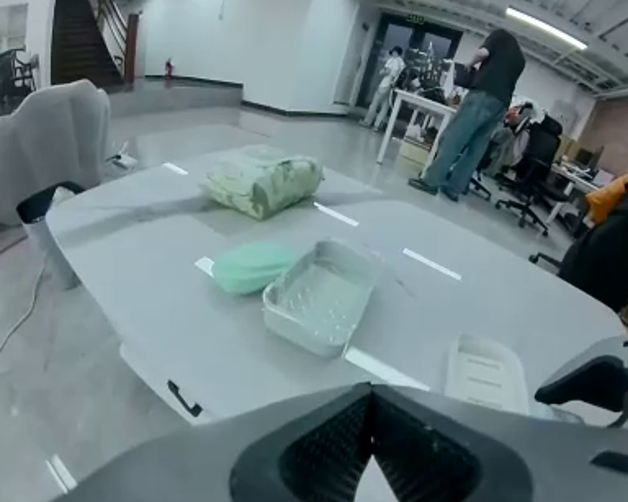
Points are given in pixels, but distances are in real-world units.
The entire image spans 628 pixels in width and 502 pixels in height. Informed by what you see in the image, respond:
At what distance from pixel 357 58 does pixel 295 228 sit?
549.8 cm

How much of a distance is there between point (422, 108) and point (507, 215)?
147.2 cm

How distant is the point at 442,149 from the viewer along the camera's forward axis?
5.785ft

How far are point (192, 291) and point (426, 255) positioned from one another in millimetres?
306

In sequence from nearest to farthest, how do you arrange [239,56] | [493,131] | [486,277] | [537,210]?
[486,277], [493,131], [537,210], [239,56]

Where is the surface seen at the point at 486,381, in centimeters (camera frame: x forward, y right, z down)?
(17.1, 15.2, 12.1)

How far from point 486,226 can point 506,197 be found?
142.3 centimetres

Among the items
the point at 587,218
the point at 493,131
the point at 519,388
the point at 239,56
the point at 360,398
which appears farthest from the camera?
the point at 239,56

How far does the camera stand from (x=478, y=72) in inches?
54.65

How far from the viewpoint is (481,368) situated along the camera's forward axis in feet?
0.599

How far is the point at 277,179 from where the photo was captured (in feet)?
1.076

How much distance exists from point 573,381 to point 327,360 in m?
0.231

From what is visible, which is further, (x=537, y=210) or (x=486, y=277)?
(x=537, y=210)

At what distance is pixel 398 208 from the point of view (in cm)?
46.4

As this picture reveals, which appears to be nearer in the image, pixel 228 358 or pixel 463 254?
pixel 228 358

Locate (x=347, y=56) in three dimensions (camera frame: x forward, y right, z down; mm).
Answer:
(3963, 468, -3664)

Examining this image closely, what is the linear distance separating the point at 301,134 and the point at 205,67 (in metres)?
2.910

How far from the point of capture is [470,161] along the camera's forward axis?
1.785 metres

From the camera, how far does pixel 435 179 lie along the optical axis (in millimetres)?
1915

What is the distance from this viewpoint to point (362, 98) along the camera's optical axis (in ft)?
15.660

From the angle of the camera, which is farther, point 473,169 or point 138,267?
point 473,169

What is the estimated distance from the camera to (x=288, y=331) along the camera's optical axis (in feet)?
0.623

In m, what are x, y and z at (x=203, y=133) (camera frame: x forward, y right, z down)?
(2.414, -1.166, -1.200)
